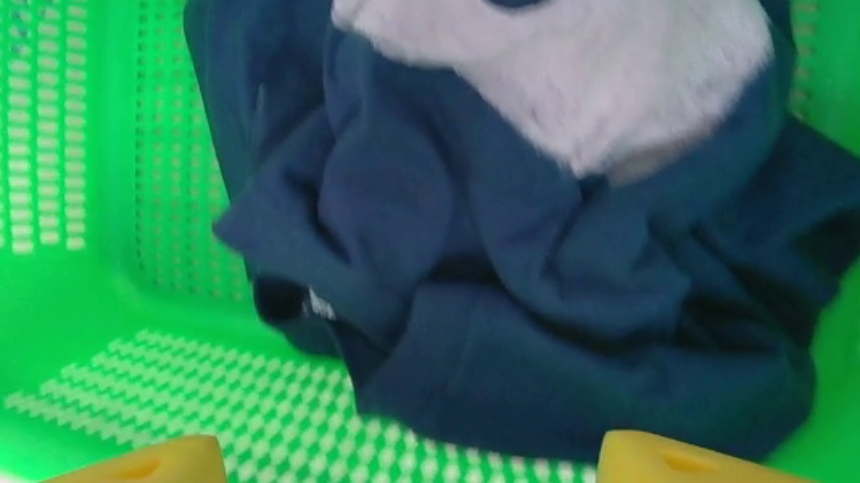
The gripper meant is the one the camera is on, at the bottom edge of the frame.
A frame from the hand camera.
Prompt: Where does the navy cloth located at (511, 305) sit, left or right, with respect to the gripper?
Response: right

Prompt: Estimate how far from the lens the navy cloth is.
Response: 19.0 cm

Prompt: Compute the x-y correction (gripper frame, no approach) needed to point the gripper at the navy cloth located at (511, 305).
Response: 3.2 cm right / 3.2 cm down

